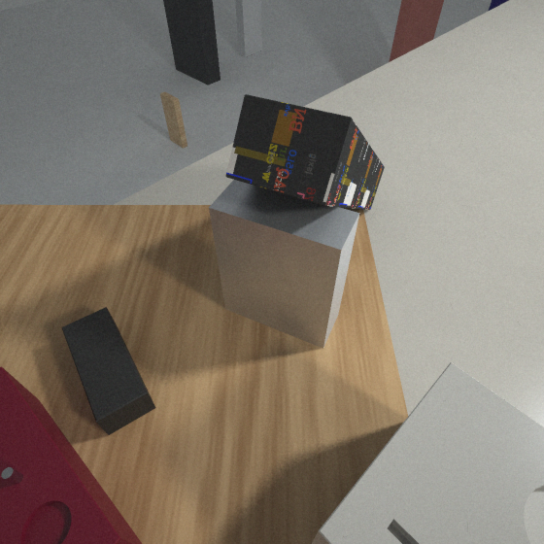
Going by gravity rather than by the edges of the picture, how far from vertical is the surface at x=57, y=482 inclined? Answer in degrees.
90°
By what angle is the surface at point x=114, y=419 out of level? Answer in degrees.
90°
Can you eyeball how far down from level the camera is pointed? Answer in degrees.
49°
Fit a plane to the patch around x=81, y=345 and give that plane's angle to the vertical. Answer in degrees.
90°
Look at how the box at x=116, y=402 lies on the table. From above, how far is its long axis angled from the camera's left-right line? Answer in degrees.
56°
